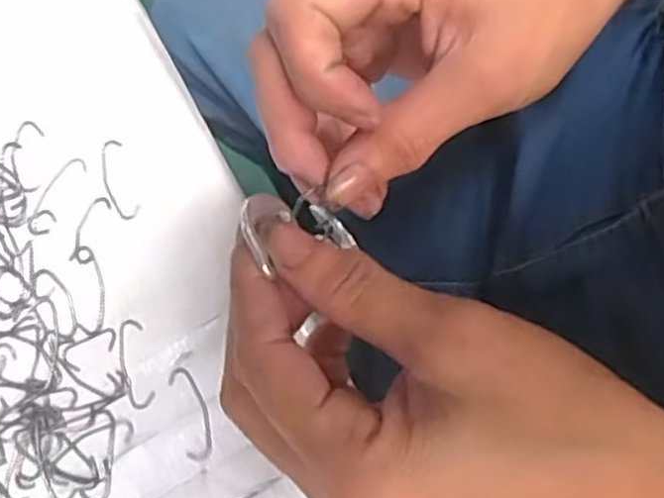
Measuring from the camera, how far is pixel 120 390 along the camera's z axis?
324mm

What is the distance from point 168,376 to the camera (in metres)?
0.325

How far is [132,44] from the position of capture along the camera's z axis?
1.170 ft

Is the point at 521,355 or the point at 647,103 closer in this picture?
the point at 521,355

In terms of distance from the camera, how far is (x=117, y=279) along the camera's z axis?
0.330 m

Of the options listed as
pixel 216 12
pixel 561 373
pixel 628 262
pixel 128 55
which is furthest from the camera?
pixel 216 12

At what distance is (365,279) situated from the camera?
18.5 cm

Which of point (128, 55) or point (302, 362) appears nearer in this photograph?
point (302, 362)

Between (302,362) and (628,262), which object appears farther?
(628,262)

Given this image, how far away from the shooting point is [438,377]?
17.4 cm

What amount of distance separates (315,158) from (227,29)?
0.354m

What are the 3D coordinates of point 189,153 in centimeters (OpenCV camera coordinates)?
(-6.9, -4.6, 34.4)

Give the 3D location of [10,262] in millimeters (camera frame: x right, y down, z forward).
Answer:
(-151, 6, 333)

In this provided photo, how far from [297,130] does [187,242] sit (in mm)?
143

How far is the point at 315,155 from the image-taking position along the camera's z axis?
0.208 metres

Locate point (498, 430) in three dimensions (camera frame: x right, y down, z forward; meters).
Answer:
(0.039, 0.042, 0.170)

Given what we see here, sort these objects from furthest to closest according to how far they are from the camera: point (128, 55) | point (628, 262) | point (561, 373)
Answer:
point (128, 55) > point (628, 262) > point (561, 373)

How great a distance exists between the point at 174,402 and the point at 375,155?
172mm

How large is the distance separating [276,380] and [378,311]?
0.100 ft

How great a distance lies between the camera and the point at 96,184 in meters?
0.339

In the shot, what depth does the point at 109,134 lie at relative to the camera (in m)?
0.344

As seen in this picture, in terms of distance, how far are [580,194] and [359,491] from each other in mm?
219
